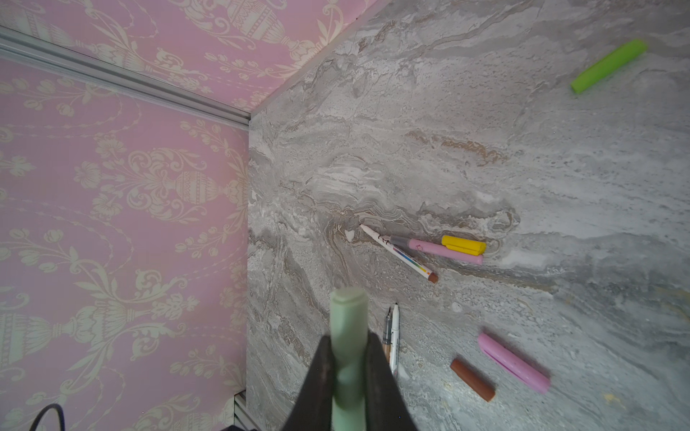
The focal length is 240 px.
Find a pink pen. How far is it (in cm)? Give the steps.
Position in the image: (427, 247)
Edge pixels: (389, 238), (482, 260)
Size in the image = √((482 - 389)² + (260 - 238)²) = 96 px
Real size ≈ 10.9 cm
Distance from the camera = focal length · real size / size in the image = 240 · 10.9 / 96 = 27.2 cm
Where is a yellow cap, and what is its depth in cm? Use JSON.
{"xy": [465, 246], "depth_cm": 25.1}
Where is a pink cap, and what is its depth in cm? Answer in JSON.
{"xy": [497, 352], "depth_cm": 22.7}
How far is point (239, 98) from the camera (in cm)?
65.4
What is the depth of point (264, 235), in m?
0.579
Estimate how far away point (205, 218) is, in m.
0.644
